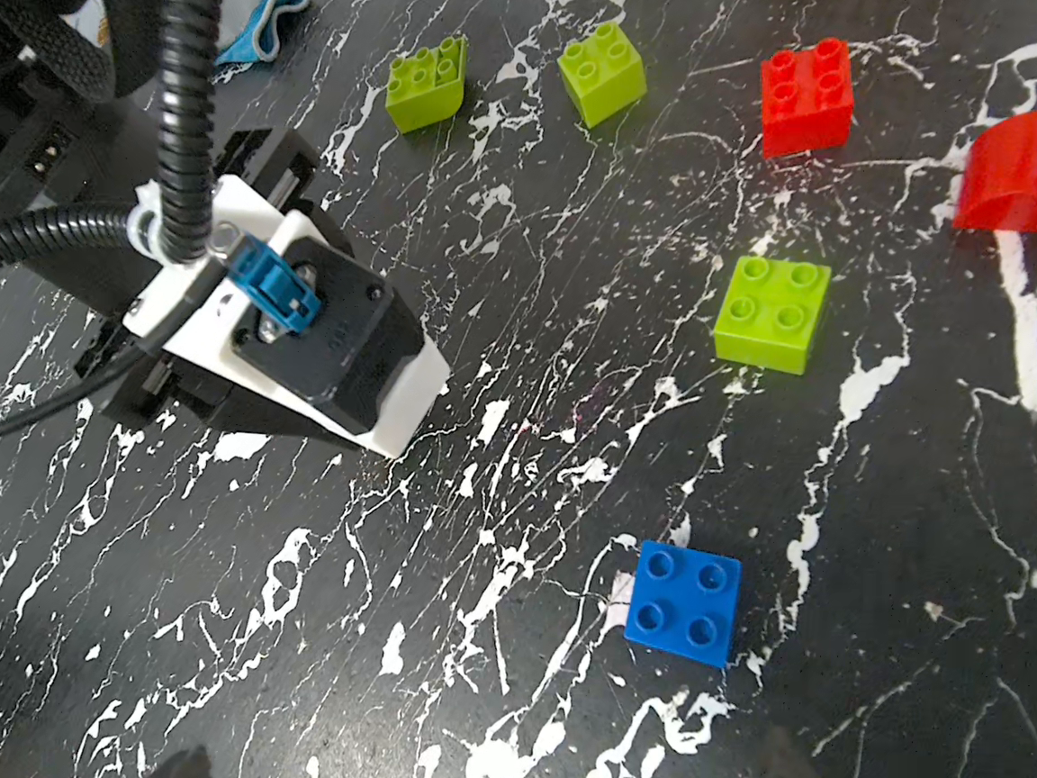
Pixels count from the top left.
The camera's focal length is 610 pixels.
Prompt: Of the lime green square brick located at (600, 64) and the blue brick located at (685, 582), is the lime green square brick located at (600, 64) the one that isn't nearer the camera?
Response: yes

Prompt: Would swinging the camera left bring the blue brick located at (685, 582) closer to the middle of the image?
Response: no

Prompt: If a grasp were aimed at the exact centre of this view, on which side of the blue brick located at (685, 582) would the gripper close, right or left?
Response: left

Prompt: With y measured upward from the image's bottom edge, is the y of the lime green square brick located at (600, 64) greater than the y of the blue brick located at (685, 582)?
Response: yes

